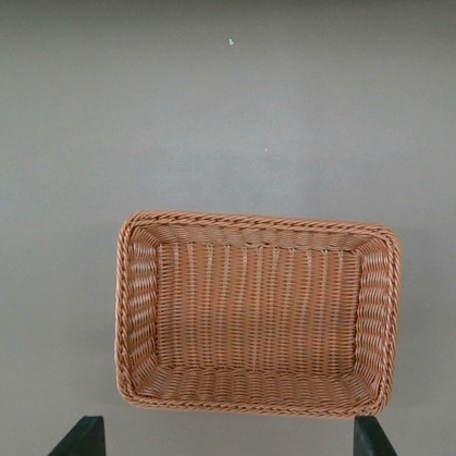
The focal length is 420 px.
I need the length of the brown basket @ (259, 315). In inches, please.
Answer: 13.3
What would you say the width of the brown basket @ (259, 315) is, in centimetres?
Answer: 23.7
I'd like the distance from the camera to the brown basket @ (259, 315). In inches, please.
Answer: 22.4
